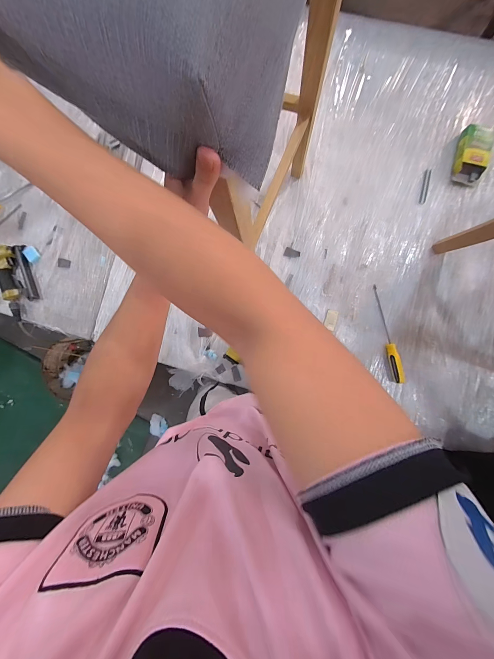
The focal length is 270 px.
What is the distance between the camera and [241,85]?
19.1cm

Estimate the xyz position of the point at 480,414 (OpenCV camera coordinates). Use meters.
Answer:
(0.666, 0.244, 0.773)

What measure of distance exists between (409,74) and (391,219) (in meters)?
0.441

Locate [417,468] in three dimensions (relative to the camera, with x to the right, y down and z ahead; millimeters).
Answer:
(95, 77, 151)

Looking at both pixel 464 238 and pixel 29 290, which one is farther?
pixel 29 290

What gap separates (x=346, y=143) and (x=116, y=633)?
3.482 feet

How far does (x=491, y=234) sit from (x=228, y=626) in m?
0.813

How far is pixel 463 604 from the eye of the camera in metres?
0.106

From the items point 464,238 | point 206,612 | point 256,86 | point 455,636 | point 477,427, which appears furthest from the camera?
point 477,427

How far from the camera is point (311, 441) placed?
17.3cm

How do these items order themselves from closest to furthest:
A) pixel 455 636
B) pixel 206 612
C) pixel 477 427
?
1. pixel 455 636
2. pixel 206 612
3. pixel 477 427

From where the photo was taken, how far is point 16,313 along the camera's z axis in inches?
34.08

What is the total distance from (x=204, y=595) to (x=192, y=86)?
0.298 meters

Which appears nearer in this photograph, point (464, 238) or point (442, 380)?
point (464, 238)

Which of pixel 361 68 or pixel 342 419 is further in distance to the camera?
pixel 361 68

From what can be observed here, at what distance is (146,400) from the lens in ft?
4.658

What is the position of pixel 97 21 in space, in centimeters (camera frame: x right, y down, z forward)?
(-8.8, -18.2, 16.0)

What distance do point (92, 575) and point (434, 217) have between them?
3.369 ft

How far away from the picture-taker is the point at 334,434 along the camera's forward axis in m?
0.170

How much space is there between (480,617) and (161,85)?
1.020 feet

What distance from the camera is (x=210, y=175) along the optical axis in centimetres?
23.8

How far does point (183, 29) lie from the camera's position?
0.152 m

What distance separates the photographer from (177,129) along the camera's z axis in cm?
20.5
